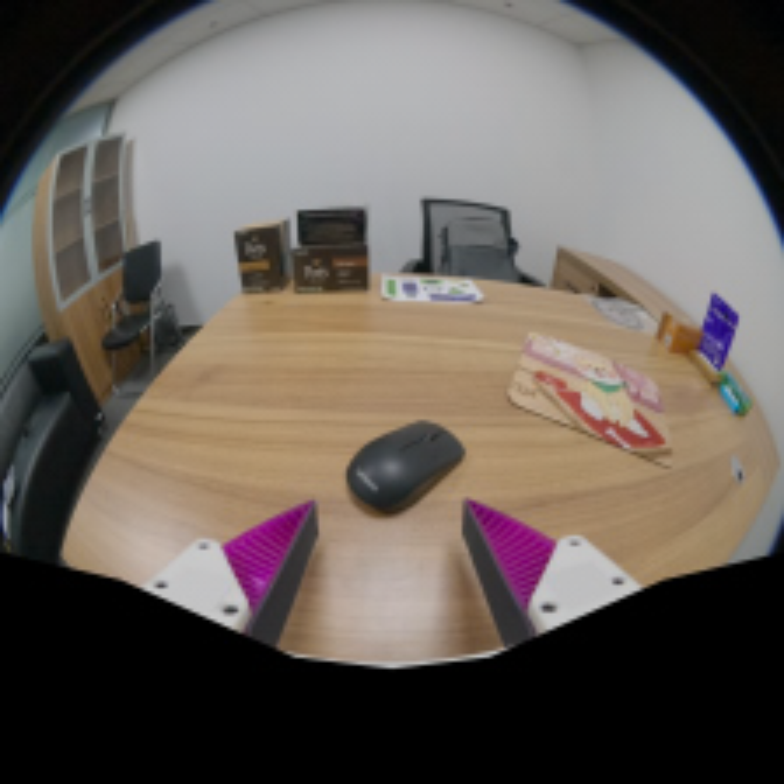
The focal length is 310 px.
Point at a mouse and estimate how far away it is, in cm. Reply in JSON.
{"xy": [397, 470], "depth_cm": 22.9}
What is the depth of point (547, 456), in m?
0.274
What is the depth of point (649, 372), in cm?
40.3
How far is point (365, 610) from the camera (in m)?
0.166
